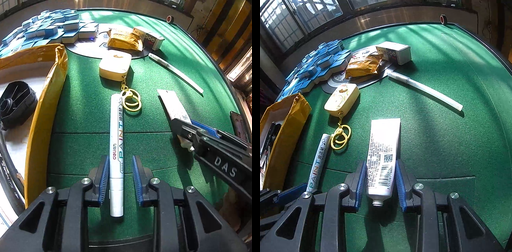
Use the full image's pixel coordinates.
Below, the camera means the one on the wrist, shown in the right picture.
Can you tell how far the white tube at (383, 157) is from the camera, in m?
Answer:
About 0.117 metres from the camera.
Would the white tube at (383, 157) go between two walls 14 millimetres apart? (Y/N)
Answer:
N
